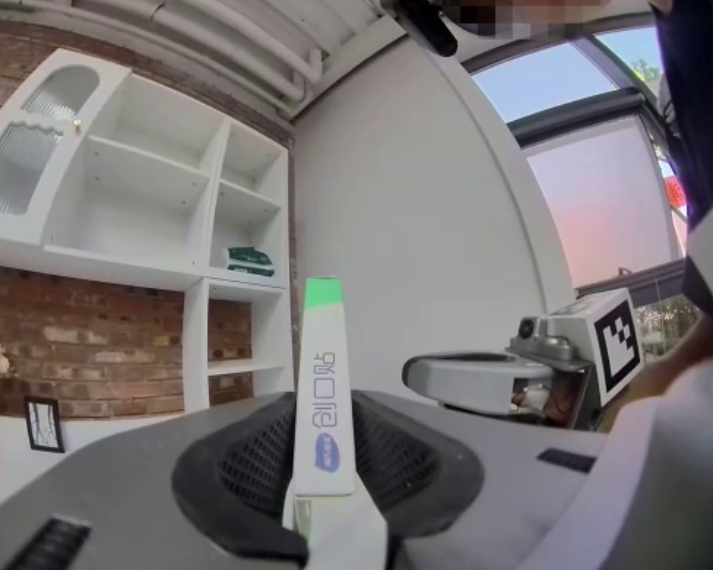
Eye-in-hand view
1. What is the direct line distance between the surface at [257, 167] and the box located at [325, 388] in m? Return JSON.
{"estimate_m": 1.161}
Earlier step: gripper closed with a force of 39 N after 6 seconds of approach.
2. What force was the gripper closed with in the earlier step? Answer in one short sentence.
The gripper was closed with a force of 39 N.
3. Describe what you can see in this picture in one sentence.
A gripper holds a slim box with printed characters on it in a room with wall shelves, a brick wall, a window and another device carrying a square black-and-white marker.
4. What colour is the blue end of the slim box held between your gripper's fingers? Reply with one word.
Green
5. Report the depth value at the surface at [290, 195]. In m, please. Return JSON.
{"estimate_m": 1.349}
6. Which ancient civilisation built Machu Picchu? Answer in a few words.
The Inca civilisation
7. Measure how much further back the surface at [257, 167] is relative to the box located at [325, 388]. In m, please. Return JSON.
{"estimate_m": 0.847}
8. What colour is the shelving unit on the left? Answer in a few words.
It is white.
